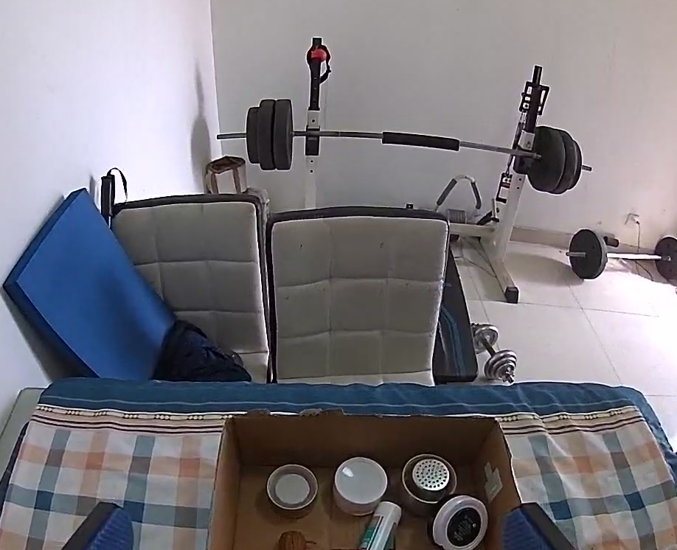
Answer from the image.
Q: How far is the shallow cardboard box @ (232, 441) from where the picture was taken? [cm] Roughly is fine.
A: 46 centimeters.
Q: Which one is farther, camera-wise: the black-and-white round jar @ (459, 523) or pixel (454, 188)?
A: Pixel (454, 188).
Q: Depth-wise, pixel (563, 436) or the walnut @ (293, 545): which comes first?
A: The walnut @ (293, 545).
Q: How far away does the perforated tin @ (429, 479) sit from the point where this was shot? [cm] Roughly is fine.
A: 45 centimeters.
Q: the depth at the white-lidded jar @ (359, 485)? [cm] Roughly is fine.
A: 46 centimeters.
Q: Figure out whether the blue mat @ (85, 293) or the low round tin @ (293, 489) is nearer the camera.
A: The low round tin.
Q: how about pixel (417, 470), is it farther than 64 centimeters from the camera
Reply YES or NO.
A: NO.
